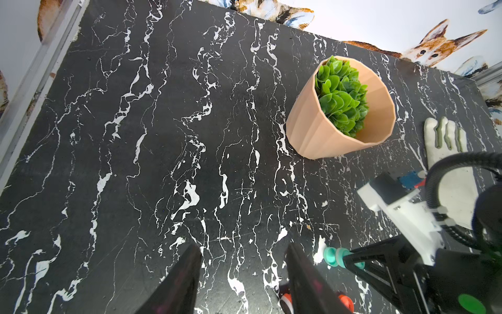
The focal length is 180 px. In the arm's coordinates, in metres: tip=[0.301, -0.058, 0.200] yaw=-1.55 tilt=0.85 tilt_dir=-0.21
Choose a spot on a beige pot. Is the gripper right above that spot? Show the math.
Beige pot: at (316, 139)
Spot straight below the gripper: (215, 233)
Error right in the picture ≈ 0.134 m
Error up in the picture ≈ 0.122 m
Picture right, in the arm's axes = (cos(yaw), sin(yaw)) = (cos(-1.55), sin(-1.55)) = (0.021, -1.000)
Picture up, in the arm's axes = (-sin(yaw), cos(yaw)) = (1.000, 0.021)
Move = error right × picture right + error up × picture up = 0.134 × (0.021, -1.000) + 0.122 × (1.000, 0.021) = (0.125, -0.131) m
Target = tip + move = (0.301, -0.058) + (0.125, -0.131) = (0.426, -0.189) m
Length of the move = √(0.125² + (-0.131)²) = 0.181 m
Lined up (within 0.02 m)? 0.181 ≥ 0.02, so no
